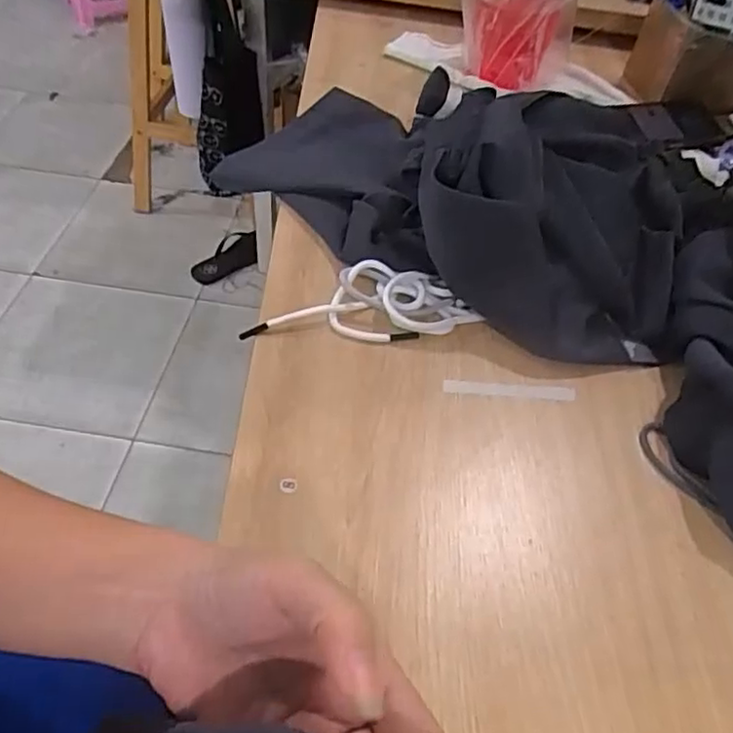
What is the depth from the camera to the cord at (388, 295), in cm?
52.5
